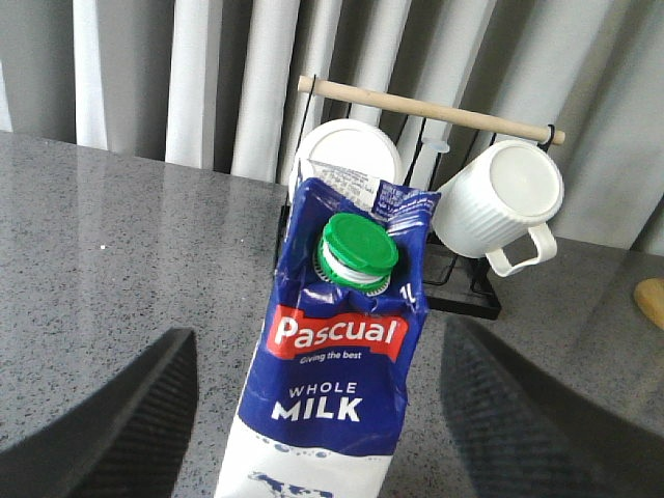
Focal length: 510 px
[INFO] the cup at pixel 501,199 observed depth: 41.0 cm
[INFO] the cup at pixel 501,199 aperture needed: 11.3 cm
